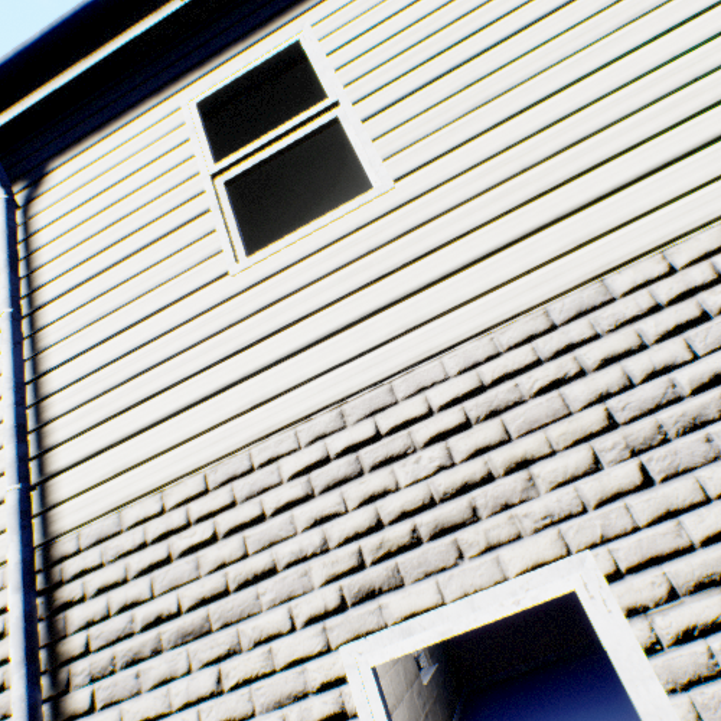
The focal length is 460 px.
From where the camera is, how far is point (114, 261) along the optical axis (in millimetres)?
2995

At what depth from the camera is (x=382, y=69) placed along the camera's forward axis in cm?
277

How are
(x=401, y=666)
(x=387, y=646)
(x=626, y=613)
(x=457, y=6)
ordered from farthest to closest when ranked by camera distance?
(x=401, y=666) > (x=457, y=6) > (x=387, y=646) > (x=626, y=613)

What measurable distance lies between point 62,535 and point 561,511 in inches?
96.6

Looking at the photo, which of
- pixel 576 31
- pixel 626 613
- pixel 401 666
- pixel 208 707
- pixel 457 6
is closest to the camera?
pixel 626 613

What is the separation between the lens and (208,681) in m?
1.97

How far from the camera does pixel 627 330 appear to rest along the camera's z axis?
186 centimetres

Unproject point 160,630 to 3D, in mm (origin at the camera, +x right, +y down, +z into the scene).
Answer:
(-901, 1225, 2107)

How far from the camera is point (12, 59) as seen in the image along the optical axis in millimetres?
3375

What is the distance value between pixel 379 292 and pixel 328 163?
10.7 ft

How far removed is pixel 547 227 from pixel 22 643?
3.11 metres

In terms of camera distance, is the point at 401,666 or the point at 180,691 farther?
the point at 401,666

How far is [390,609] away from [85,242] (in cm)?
296

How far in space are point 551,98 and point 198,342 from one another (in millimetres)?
2245

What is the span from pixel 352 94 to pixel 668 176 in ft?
5.87

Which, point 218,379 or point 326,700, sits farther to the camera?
point 218,379

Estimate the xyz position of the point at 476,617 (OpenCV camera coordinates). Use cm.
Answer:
(44, 96, 171)

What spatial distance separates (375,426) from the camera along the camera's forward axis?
6.83 ft

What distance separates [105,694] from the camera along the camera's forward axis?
82.6 inches

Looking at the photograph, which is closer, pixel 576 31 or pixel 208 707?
pixel 208 707

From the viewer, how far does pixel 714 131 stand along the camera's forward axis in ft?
6.56

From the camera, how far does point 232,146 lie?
444 cm

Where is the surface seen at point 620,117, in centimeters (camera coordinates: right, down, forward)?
(124, -115, 217)
